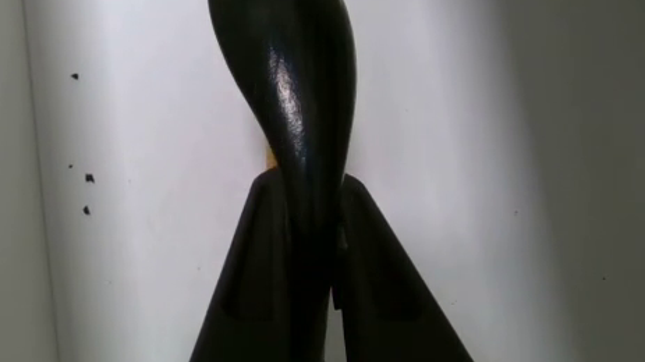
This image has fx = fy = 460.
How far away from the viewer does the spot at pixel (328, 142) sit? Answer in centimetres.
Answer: 10.0
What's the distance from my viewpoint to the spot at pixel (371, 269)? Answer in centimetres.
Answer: 8.8
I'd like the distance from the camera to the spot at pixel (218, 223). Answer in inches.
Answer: 7.0
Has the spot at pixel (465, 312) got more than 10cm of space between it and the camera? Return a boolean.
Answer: True
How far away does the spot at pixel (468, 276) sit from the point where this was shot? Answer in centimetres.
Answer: 18.8
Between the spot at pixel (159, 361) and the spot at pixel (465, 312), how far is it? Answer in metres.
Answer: 0.123
